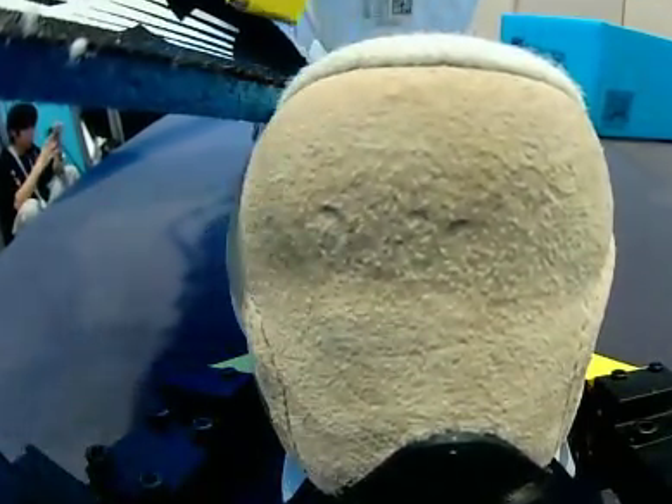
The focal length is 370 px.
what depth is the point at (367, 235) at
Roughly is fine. About 5 cm from the camera.
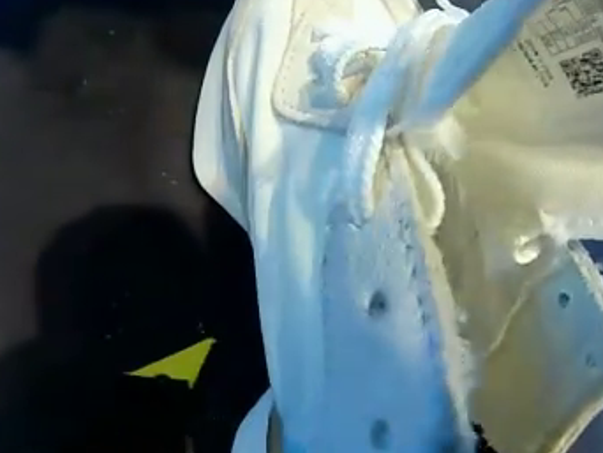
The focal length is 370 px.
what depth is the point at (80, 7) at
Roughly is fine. About 14 cm from the camera.
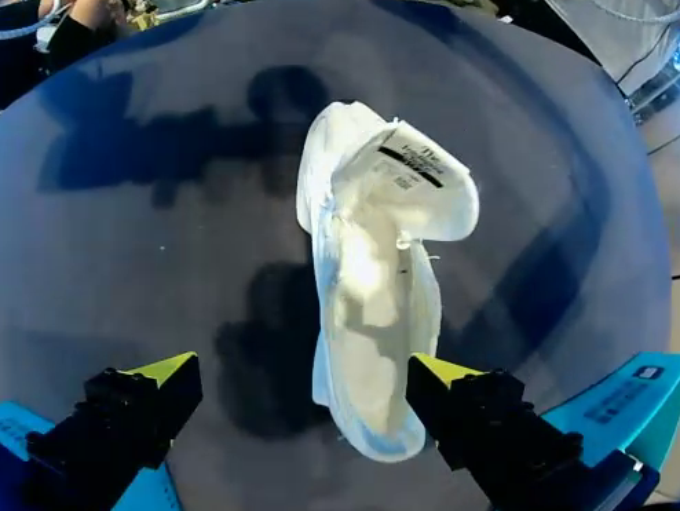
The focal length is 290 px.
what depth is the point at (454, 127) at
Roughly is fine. About 30 cm from the camera.
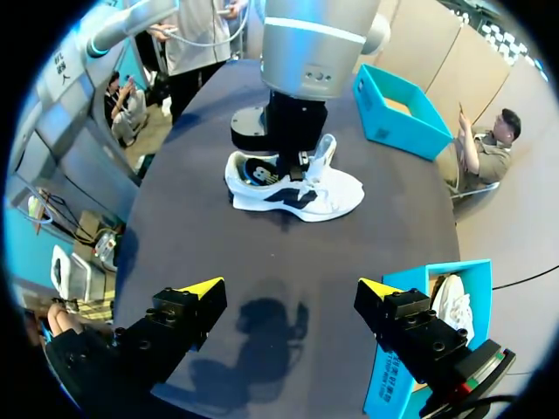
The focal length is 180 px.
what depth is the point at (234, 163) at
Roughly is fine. About 31 cm from the camera.
